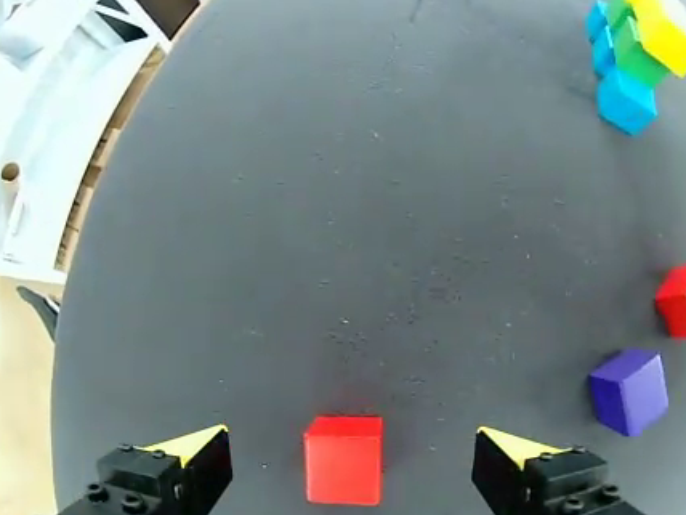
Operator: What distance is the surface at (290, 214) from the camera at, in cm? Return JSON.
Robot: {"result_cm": 16.7}
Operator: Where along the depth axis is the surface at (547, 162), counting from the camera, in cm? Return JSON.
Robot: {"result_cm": 15.5}
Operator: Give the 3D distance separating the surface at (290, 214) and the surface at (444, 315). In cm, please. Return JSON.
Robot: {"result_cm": 8.8}
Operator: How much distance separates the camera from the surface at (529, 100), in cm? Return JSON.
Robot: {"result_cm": 16.4}
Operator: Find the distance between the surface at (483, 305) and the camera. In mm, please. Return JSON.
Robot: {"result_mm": 145}
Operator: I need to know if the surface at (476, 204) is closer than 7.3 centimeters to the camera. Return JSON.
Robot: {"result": false}
